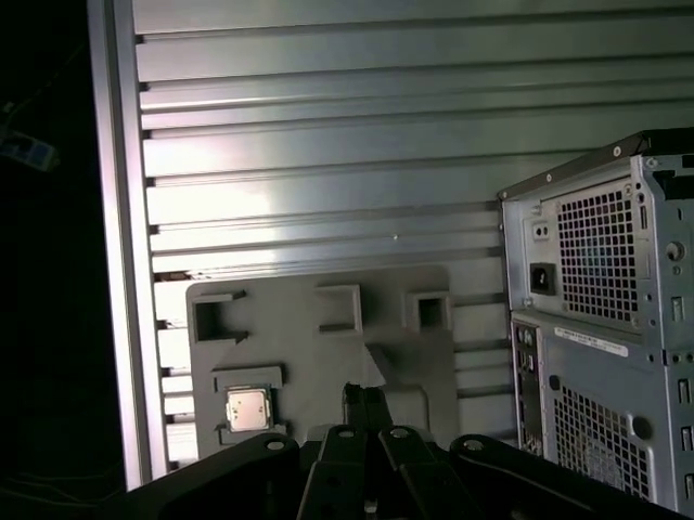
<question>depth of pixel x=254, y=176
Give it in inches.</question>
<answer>14.2 inches.</answer>
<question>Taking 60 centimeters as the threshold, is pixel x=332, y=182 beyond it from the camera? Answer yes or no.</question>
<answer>No.</answer>
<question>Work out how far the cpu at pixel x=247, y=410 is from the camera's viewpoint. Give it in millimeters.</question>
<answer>341 millimeters.</answer>
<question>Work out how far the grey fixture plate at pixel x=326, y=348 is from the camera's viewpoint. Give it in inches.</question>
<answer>14.0 inches.</answer>
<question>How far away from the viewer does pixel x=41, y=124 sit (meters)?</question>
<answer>1.166 meters.</answer>
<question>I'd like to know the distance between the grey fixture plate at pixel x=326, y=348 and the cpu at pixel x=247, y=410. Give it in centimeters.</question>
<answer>7.9 centimeters.</answer>
